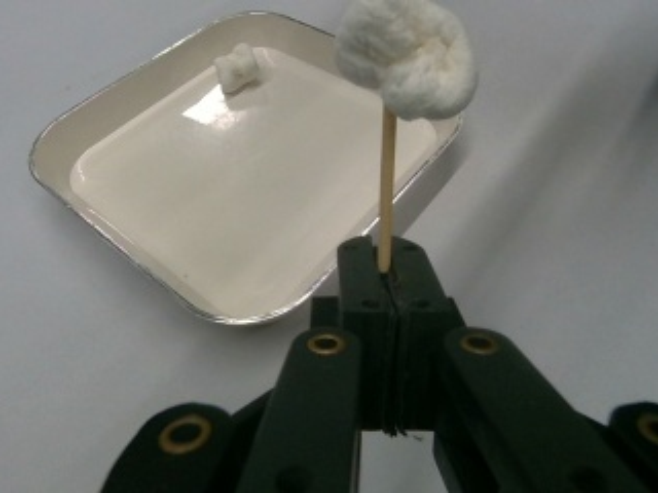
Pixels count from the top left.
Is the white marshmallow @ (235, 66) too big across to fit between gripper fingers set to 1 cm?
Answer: Yes.
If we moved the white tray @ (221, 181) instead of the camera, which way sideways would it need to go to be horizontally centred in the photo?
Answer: Right.
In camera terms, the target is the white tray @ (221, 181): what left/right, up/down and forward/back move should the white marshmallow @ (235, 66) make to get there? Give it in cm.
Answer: Left: 0.1 cm, down: 6.2 cm, back: 2.6 cm.
